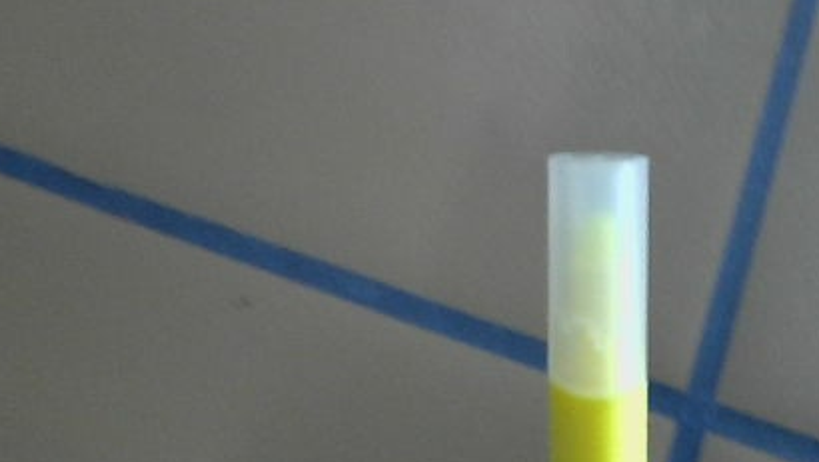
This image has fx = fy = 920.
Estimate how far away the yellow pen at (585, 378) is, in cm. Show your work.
Real span ≈ 1.3 cm
Edges: (550, 378), (646, 378)
Apparent span = 646 - 550 = 96 px
Depth = focal length * real span / apparent span = 920 * 1.3 / 96 = 12.5 cm
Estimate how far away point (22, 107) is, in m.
0.400
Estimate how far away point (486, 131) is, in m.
0.394
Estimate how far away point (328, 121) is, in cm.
39.7
